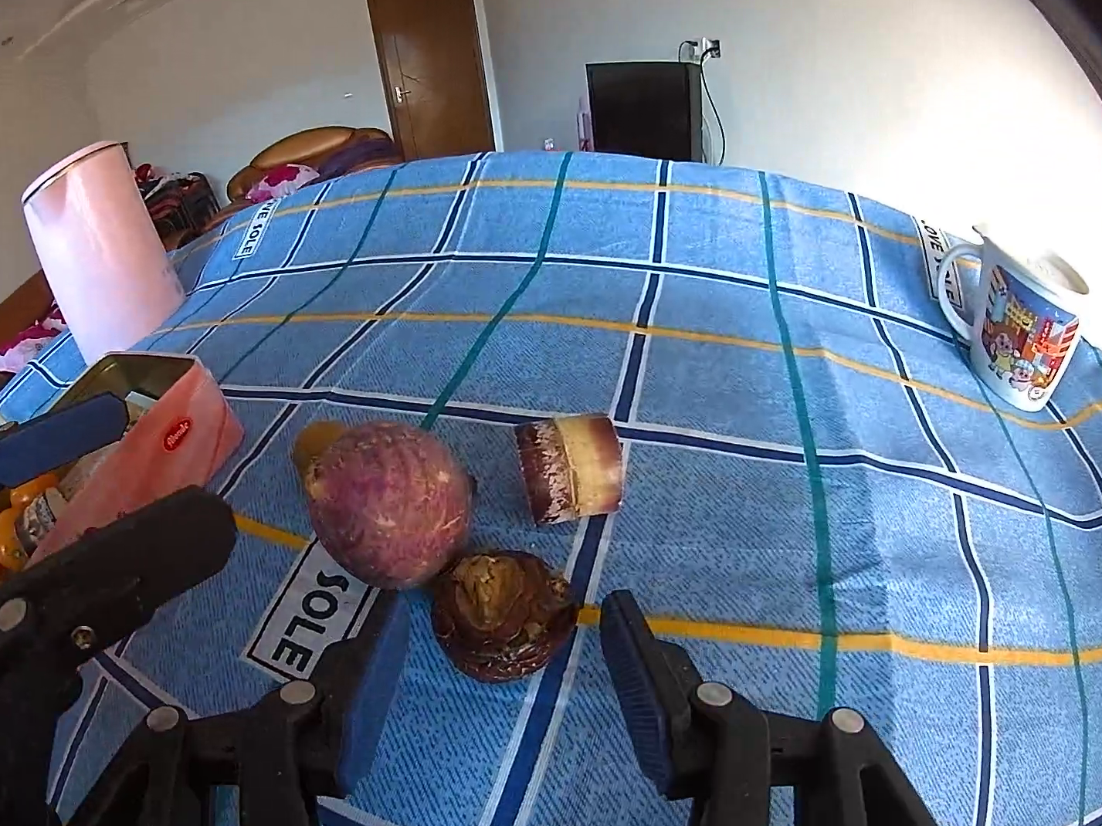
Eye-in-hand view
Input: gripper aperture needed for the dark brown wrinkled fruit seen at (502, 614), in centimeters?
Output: approximately 3.5 cm
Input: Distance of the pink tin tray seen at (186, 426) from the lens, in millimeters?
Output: approximately 174 mm
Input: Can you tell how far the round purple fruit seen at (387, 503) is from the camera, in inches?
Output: approximately 4.6 in
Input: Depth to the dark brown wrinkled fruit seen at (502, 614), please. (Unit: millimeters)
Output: approximately 113 mm
